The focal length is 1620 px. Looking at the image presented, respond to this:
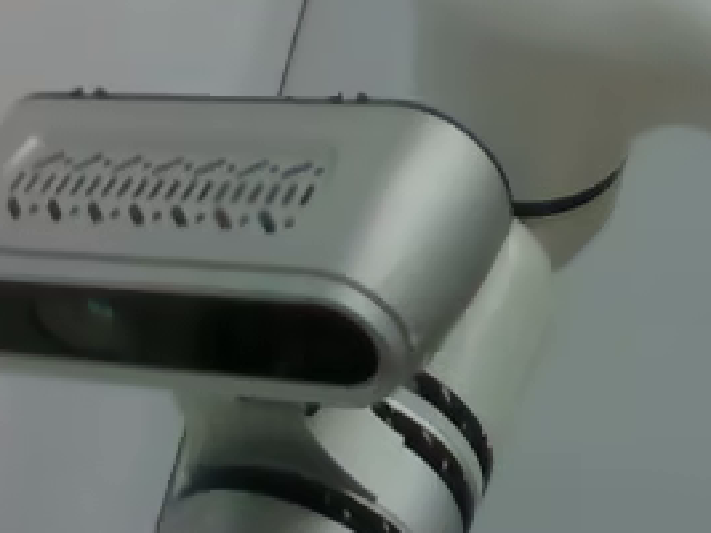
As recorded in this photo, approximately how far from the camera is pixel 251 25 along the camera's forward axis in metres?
0.930

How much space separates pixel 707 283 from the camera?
2.782ft

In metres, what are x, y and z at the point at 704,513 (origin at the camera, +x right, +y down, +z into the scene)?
(0.178, 0.126, 0.814)

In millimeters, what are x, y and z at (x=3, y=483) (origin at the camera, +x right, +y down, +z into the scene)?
(-167, 104, 778)

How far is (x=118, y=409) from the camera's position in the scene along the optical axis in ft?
2.822

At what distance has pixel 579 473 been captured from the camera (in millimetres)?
841

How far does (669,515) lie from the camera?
2.686 feet

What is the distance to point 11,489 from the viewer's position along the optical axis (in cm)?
78.5

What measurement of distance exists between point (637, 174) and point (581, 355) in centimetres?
10.4

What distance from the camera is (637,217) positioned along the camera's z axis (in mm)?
872

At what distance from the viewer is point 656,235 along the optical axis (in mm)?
865

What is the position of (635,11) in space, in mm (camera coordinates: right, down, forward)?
(73, -67, 430)

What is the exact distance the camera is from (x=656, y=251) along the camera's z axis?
2.830 ft
